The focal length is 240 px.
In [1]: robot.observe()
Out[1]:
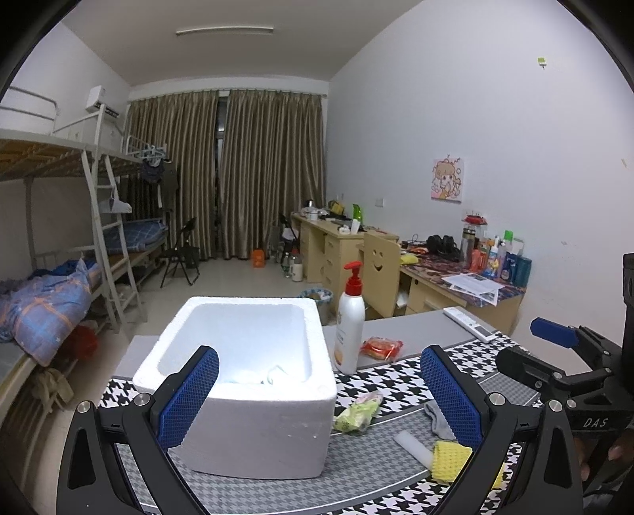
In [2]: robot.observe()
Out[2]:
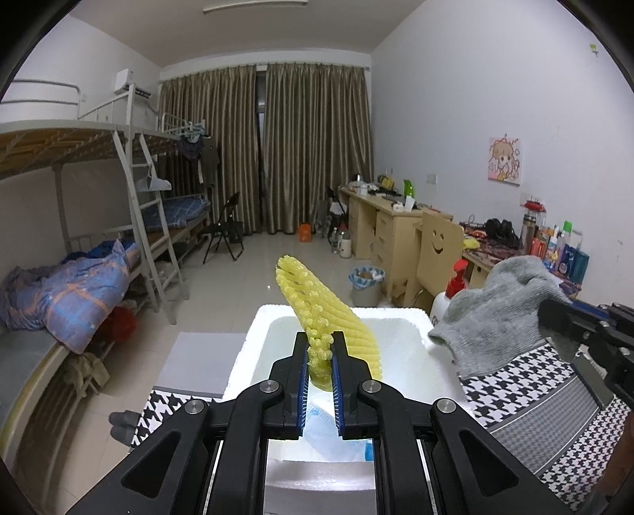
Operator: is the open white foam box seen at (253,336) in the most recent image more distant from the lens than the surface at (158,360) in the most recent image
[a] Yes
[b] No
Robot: b
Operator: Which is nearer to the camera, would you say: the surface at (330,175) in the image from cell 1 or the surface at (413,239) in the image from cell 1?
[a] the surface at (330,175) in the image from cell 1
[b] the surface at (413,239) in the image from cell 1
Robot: b
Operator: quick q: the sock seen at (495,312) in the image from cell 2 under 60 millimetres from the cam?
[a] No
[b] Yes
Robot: a
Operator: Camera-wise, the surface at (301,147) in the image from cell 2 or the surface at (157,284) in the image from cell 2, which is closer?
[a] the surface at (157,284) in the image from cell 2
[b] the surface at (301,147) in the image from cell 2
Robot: a
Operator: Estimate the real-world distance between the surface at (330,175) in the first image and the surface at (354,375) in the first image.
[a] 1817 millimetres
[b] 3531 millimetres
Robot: b
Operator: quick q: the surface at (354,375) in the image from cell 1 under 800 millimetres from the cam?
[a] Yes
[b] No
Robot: a
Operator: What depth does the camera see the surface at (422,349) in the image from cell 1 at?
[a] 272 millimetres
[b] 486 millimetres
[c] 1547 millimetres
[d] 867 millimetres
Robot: b
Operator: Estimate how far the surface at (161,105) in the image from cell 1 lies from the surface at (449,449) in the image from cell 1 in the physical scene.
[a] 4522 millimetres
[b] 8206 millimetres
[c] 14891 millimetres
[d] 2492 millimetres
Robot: a
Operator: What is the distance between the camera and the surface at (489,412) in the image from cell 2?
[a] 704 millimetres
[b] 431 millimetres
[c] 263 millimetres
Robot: c
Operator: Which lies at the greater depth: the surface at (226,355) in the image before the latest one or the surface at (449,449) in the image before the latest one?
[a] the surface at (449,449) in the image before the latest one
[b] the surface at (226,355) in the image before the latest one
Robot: b
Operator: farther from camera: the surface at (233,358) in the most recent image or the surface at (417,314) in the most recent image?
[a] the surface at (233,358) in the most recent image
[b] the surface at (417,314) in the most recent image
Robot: a
